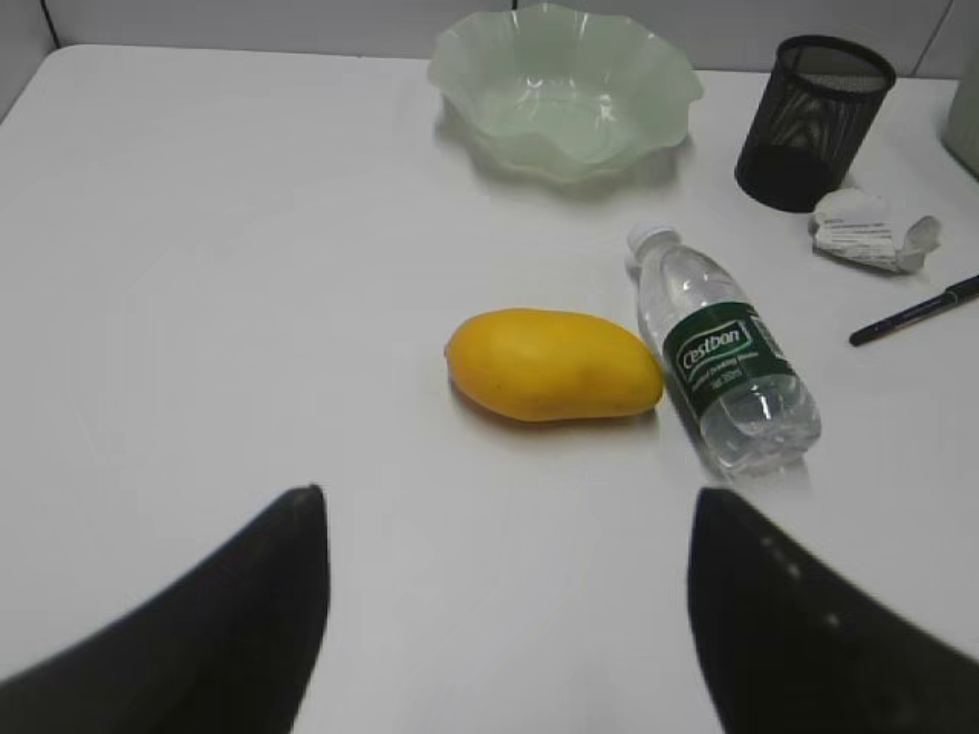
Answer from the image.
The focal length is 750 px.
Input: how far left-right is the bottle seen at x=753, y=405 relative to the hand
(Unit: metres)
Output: right by 0.133 m
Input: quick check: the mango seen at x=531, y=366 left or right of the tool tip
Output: right
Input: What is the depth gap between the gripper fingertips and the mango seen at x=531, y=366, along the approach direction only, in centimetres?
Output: 26.3 cm
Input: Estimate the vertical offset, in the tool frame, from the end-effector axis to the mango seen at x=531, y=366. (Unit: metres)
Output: down by 0.081 m
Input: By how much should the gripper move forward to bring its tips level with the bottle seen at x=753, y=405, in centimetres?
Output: 25.4 cm
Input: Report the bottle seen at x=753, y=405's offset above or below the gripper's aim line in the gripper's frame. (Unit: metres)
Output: down by 0.099 m
